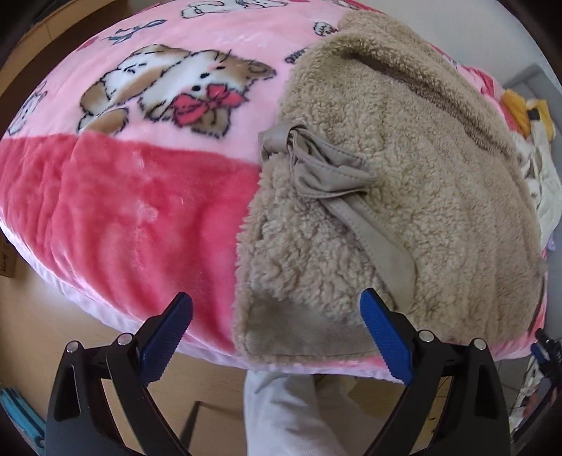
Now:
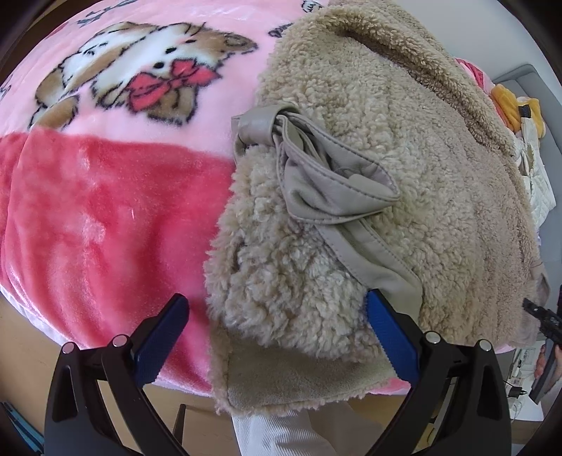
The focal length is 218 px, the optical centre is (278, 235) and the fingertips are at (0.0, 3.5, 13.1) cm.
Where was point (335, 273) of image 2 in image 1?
[334, 240]
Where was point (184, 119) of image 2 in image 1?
[221, 133]
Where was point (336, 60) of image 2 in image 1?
[339, 83]
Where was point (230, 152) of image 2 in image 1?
[257, 159]
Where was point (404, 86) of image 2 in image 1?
[401, 101]
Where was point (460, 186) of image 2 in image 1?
[447, 182]
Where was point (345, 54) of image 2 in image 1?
[348, 77]
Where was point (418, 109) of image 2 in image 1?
[411, 120]
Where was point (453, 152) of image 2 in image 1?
[447, 156]
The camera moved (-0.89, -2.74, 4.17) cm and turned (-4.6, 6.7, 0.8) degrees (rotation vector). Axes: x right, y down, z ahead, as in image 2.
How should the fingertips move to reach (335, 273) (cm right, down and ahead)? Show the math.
Match in image 1: (334, 240)
Lens distortion: small
Corrected for the turn = (334, 240) rotated by (4.6, -6.7, -0.8) degrees = (307, 222)
Disparity in y = 222 − 273 = -51 px
Pixels from centre = 222 − 235 = -13 px
Depth = (focal length × move down − pixels from centre × move ahead) / disparity = (218 × (-2.74) − (-13) × 4.17) / (-51) = (-597.32 − (-54.21)) / (-51) = -543.11 / (-51) = 10.6 cm
Right of the camera = (x − centre x) × depth / focal length = (335 − 278) × 10.6 / 218 = 2.8 cm
Down from the camera = (y − centre y) × depth / focal length = (273 − 235) × 10.6 / 218 = 1.8 cm
Offset = (right, down, depth) − fingertips = (2.8, 1.8, 10.6) − (0.0, 3.5, 13.1) = (2.8, -1.7, -2.5) cm
Is that point where the fingertips would close? no
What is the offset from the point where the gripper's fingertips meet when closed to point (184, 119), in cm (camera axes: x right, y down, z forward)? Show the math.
Match in image 1: (221, 133)
Lens distortion: too large to triangulate
Depth ≈ 13.6 cm
Right of the camera ≈ -7.0 cm
Down from the camera ≈ -8.8 cm
Offset = (right, down, depth) − fingertips = (-7.0, -8.8, 13.6) − (0.0, 3.5, 13.1) = (-7.0, -12.3, 0.5) cm
Is that point where the fingertips would close? no
